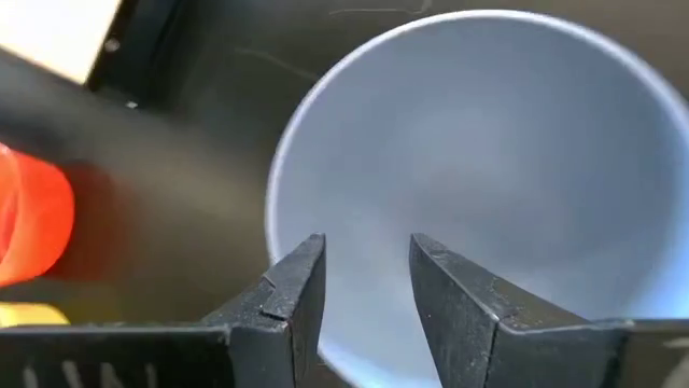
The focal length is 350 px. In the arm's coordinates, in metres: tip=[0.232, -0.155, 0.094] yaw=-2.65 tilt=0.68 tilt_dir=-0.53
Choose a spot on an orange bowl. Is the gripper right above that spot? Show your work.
Orange bowl: at (37, 197)
Going straight down, the gripper lands at: (426, 258)
Gap right in the picture ≈ -0.277 m
Gap up in the picture ≈ 0.044 m
Picture right, in the arm's axes = (cos(yaw), sin(yaw)) = (cos(-2.65), sin(-2.65)) = (-0.882, -0.472)
Picture up, in the arm's axes = (-sin(yaw), cos(yaw)) = (0.472, -0.882)
Move = gap right × picture right + gap up × picture up = -0.277 × (-0.882, -0.472) + 0.044 × (0.472, -0.882) = (0.265, 0.092) m
New position = tip + move = (0.232, -0.155) + (0.265, 0.092) = (0.497, -0.063) m
Distance to move = √(0.265² + 0.092²) = 0.281 m
Lined up (within 0.02 m)? 0.281 ≥ 0.02, so no
